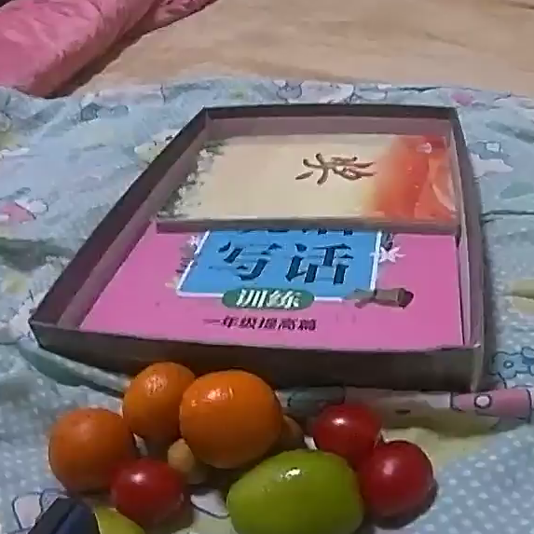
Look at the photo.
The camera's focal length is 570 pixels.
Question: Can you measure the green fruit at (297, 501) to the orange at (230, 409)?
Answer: roughly 4.4 centimeters

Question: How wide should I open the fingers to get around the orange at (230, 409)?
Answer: roughly 4.0 centimeters

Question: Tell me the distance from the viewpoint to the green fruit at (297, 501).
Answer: roughly 20.8 centimeters

